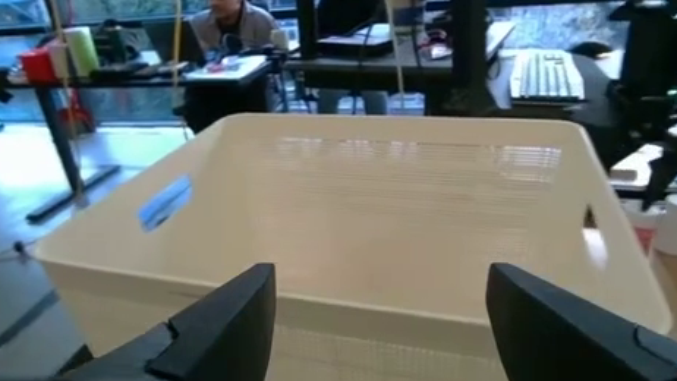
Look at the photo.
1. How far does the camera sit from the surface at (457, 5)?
66.5 cm.
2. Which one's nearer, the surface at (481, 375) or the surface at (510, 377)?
The surface at (510, 377).
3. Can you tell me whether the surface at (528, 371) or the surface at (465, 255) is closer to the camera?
The surface at (528, 371).
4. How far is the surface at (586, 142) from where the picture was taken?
39.0 cm.
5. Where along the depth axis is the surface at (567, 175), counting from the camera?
43.6 cm.
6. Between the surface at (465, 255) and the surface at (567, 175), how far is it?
14.3 cm.
